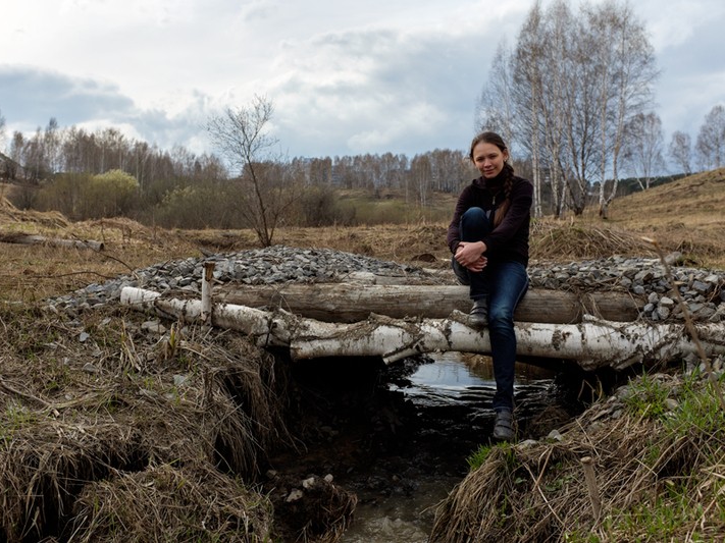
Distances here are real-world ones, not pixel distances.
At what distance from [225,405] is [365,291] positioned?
1.69 m

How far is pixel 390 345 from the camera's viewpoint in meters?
4.64

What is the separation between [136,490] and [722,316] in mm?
4518

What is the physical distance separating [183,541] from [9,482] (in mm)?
1009

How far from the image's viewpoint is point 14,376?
407 cm

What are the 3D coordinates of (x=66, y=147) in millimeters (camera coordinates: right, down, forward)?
(-35178, -14790, 65834)

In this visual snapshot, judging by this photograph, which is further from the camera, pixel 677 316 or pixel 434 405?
pixel 434 405

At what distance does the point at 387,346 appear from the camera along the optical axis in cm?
464

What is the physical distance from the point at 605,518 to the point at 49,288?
6.02 metres

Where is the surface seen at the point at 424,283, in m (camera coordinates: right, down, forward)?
(0.68, 0.13, 6.15)

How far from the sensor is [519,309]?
4.84m

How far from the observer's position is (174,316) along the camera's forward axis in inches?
210

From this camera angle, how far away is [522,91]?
25.6 meters

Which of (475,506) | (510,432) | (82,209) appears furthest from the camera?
(82,209)

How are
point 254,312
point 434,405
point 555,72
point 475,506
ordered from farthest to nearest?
point 555,72 → point 434,405 → point 254,312 → point 475,506

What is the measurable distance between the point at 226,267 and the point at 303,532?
136 inches

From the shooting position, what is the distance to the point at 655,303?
4.79m

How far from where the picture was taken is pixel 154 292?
5.57 m

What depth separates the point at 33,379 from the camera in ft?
13.3

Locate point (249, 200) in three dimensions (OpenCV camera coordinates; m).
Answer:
(-3.15, -1.98, 15.49)

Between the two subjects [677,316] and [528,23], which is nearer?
[677,316]

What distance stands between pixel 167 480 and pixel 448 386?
4587 mm

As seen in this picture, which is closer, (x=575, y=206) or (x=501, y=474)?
(x=501, y=474)
